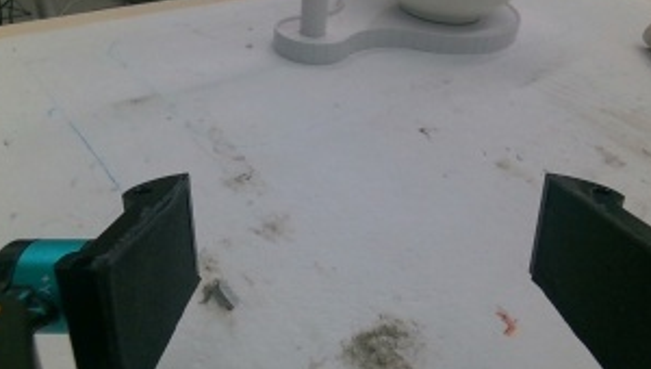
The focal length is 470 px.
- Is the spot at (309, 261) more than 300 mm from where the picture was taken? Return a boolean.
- False
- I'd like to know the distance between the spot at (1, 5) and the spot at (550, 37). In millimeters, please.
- Somewhere around 2101 mm.
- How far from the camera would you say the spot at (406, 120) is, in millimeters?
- Its depth is about 303 mm.
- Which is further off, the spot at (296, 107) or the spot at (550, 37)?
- the spot at (550, 37)
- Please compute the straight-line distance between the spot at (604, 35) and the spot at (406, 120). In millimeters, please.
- Roughly 309 mm.
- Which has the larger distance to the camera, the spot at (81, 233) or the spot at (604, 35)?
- The spot at (604, 35), it's more distant.
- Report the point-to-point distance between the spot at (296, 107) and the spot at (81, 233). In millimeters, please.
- That's roughly 150 mm.
